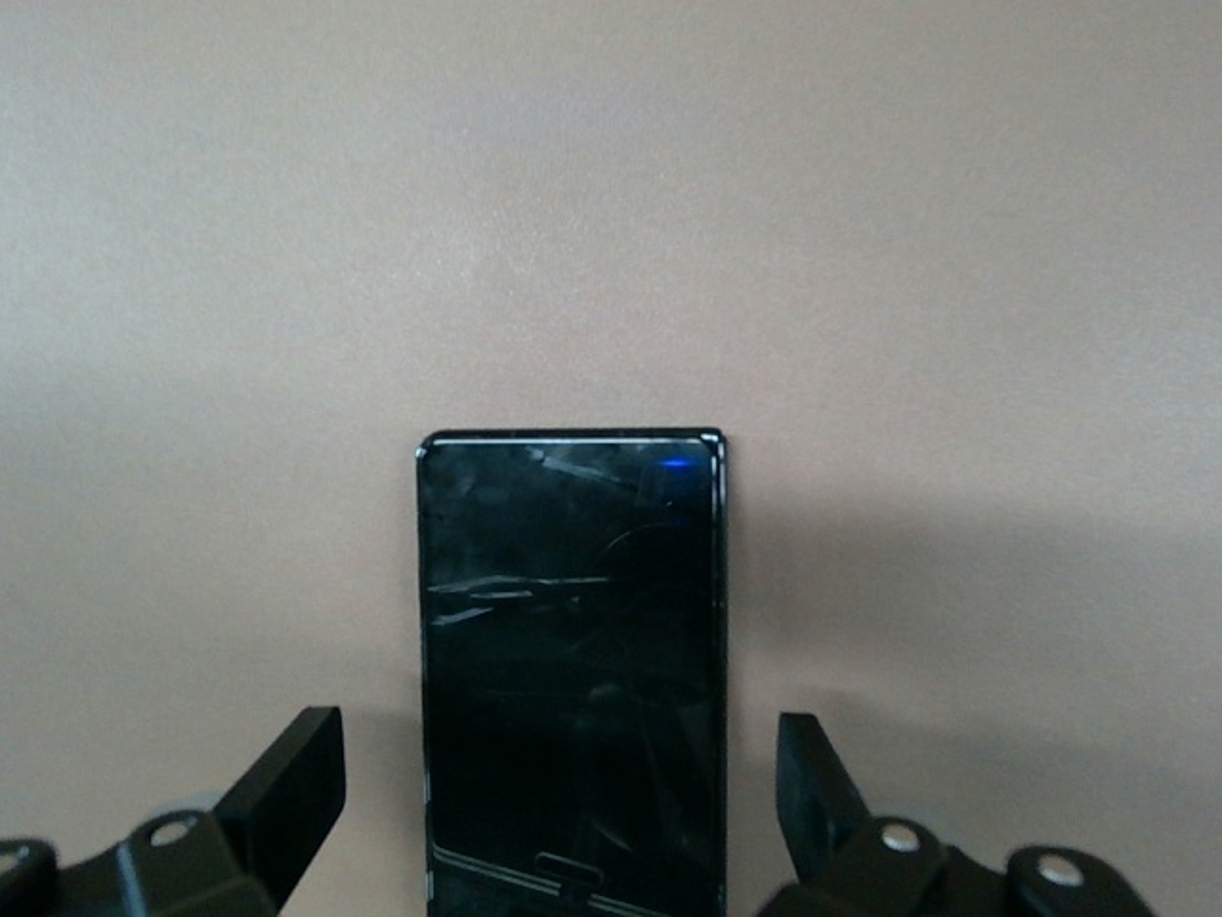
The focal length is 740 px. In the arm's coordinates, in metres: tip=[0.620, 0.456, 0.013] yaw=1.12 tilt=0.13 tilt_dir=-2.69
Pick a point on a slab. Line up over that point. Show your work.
Slab: at (573, 669)
Going straight down, the gripper lands at: (573, 715)
Gap right in the picture ≈ 0.001 m
Gap up in the picture ≈ 0.010 m
Picture right, in the arm's axes = (cos(yaw), sin(yaw)) = (cos(1.12), sin(1.12)) = (0.436, 0.900)
Picture up, in the arm's axes = (-sin(yaw), cos(yaw)) = (-0.900, 0.436)
Move = gap right * picture right + gap up * picture up = 0.001 * (0.436, 0.900) + 0.010 * (-0.900, 0.436) = (-0.009, 0.005) m
Target = tip + move = (0.620, 0.456) + (-0.009, 0.005) = (0.611, 0.461) m
Length of the move = sqrt((-0.009)^2 + 0.005^2) = 0.010 m
Lined up already (within 0.02 m)? 0.010 < 0.02, so yes
